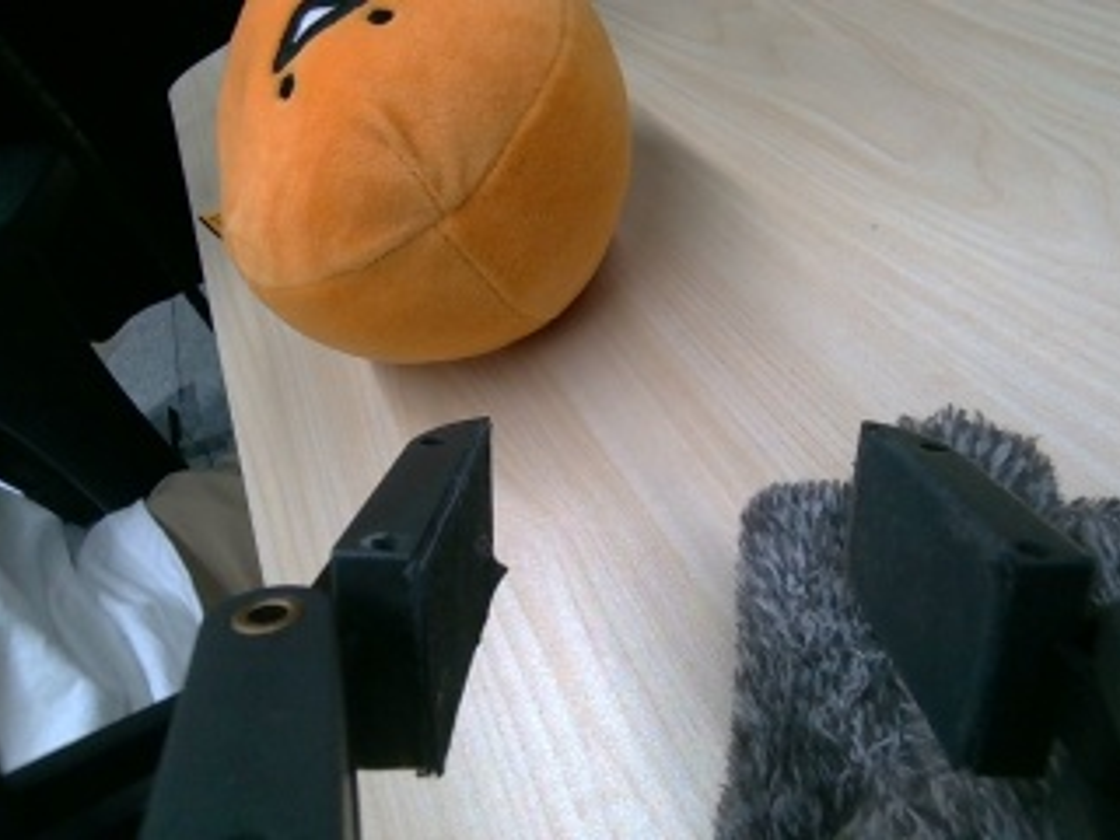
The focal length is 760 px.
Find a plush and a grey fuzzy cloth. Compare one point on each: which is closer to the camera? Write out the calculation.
Plush: pixel (425, 113), depth: about 16.9 cm
Grey fuzzy cloth: pixel (838, 768), depth: about 12.4 cm
Depths: 12.4 < 16.9
Closer: grey fuzzy cloth
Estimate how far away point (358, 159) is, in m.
0.17
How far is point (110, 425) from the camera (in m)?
0.49
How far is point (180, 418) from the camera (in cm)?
150.3
